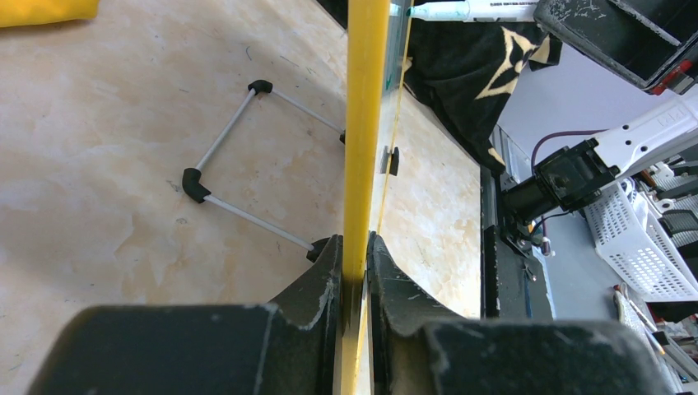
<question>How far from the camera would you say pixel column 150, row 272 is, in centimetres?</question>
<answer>I'd say 19.4 cm.</answer>
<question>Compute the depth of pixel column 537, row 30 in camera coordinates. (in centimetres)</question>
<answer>About 55.9 cm from the camera.</answer>
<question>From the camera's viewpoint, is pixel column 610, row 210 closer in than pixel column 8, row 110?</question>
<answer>No.</answer>
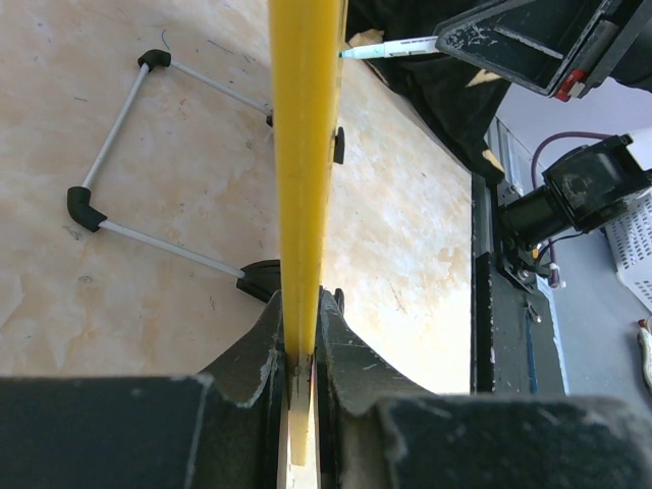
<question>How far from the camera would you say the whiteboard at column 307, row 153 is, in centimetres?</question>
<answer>I'd say 5.9 cm.</answer>
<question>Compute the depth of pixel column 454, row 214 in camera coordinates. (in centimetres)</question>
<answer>About 51.8 cm from the camera.</answer>
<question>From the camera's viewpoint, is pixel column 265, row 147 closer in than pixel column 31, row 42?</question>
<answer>No.</answer>
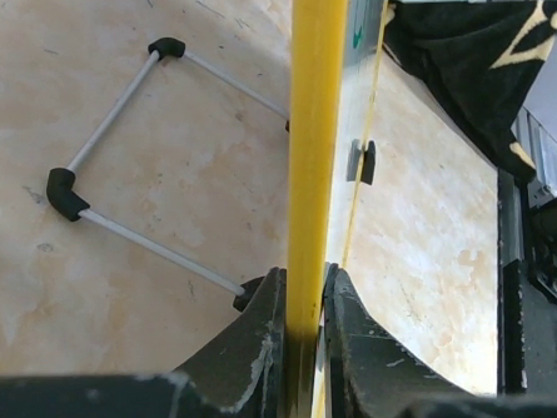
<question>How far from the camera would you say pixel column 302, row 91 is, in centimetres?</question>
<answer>I'd say 7.2 cm.</answer>
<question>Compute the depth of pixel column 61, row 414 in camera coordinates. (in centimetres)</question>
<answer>About 3.4 cm from the camera.</answer>
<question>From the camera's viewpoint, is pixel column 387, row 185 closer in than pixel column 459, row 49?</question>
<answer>Yes.</answer>
